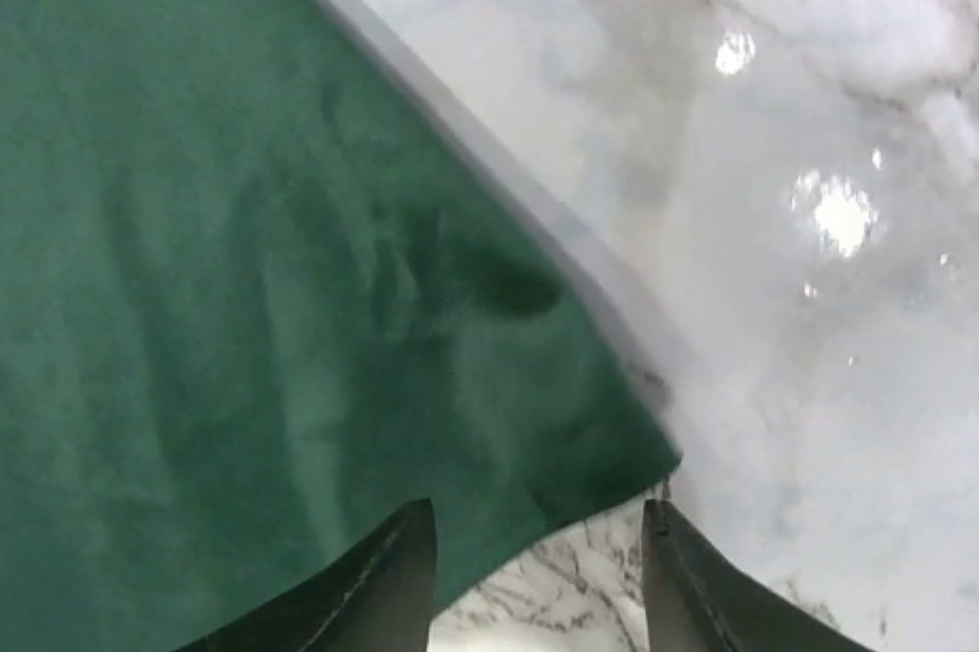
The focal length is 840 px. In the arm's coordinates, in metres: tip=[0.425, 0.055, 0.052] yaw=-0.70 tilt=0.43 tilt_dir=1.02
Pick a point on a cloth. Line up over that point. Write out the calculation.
Cloth: pixel (213, 315)
Going straight down, the gripper lands at: (552, 433)
Offset right in the image ≈ -0.070 m
Offset up in the image ≈ 0.026 m
Image right, in the arm's axes = (cos(yaw), sin(yaw)) = (cos(-0.70), sin(-0.70)) = (0.765, -0.644)
Image up, in the arm's axes = (-sin(yaw), cos(yaw)) = (0.644, 0.765)
Move = offset right × image right + offset up × image up = -0.070 × (0.765, -0.644) + 0.026 × (0.644, 0.765) = (-0.037, 0.065) m
Target = tip + move = (0.425, 0.055) + (-0.037, 0.065) = (0.388, 0.120) m
Length of the move = √((-0.037)² + 0.065²) = 0.075 m
Lined up before moving (within 0.02 m)? 0.075 ≥ 0.02, so no
